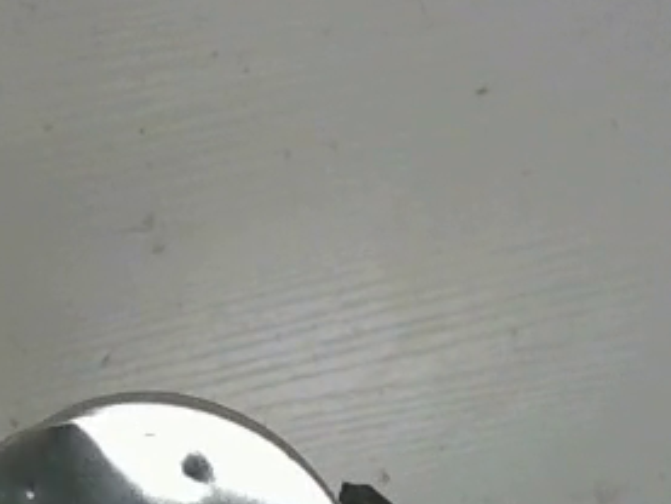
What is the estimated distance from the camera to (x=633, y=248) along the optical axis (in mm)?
291

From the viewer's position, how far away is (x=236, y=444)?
0.10 m

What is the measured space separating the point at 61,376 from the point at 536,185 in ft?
0.48

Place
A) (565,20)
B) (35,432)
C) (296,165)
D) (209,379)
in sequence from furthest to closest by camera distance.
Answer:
(565,20) > (296,165) > (209,379) > (35,432)

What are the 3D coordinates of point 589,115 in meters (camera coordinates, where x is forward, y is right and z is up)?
(0.302, 0.073, 0.039)

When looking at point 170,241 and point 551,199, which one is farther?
point 551,199

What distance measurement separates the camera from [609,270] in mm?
288

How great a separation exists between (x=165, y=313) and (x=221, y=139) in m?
0.05

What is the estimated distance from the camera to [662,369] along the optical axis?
281mm

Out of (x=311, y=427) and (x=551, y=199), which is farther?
(x=551, y=199)

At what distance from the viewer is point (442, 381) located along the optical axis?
0.27m

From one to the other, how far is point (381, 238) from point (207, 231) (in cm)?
5.0

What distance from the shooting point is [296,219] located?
0.909ft

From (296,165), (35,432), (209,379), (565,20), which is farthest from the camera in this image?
(565,20)

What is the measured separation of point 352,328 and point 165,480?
0.17m

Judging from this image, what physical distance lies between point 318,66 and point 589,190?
0.09 metres

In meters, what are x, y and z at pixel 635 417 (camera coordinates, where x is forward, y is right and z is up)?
(0.276, 0.082, -0.047)

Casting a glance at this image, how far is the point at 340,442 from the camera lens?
26.0 centimetres

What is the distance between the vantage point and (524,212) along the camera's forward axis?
0.29 meters

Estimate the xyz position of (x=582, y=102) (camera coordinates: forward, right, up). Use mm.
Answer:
(303, 71, 42)

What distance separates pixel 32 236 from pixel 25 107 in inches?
1.53

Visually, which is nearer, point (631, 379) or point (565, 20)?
point (631, 379)

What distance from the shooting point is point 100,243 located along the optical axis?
265mm
